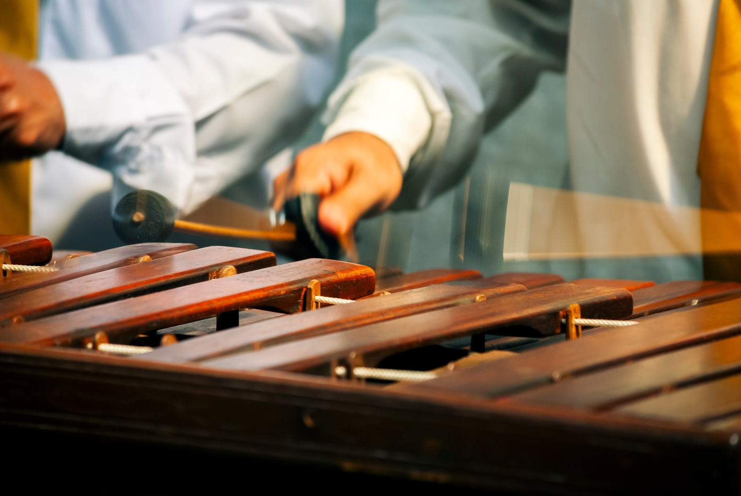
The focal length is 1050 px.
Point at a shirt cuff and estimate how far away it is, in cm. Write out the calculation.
Location: (385, 114)
Edge pixels: (343, 102), (430, 127)
Apparent size = √((430 - 343)² + (127 - 102)²) = 91 px
True size ≈ 7.5 cm
Distance = focal length · true size / apparent size = 1050 · 7.5 / 91 = 86.5 cm
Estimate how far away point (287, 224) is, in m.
0.876
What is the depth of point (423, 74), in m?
0.869
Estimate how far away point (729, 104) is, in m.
0.759
